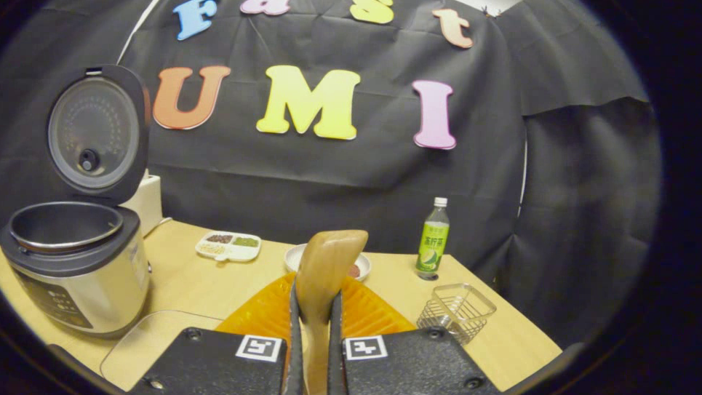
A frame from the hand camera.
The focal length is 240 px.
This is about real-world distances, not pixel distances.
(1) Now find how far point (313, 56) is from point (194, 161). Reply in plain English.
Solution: Close to 63.8 cm.
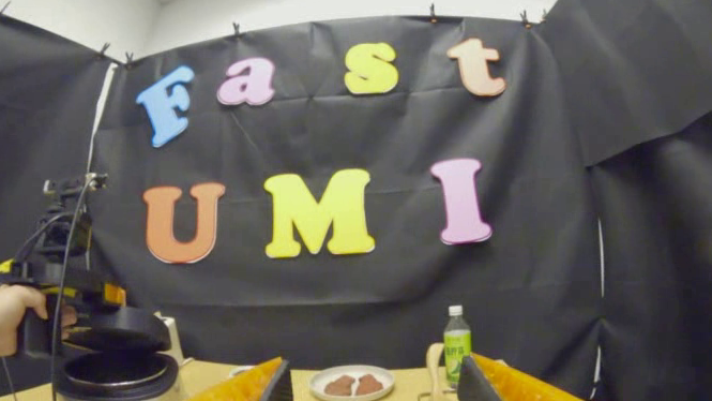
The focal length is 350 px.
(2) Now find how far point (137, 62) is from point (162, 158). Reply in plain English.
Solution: Close to 61.4 cm.
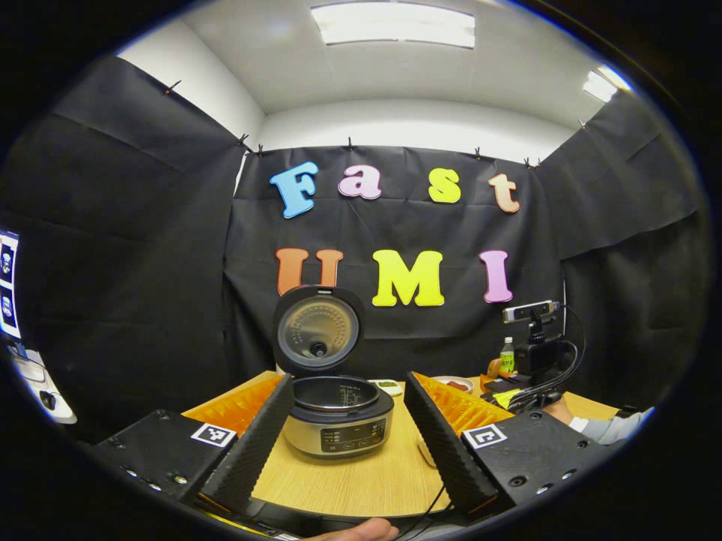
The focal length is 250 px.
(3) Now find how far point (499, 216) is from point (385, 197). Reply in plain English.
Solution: Close to 67.2 cm.
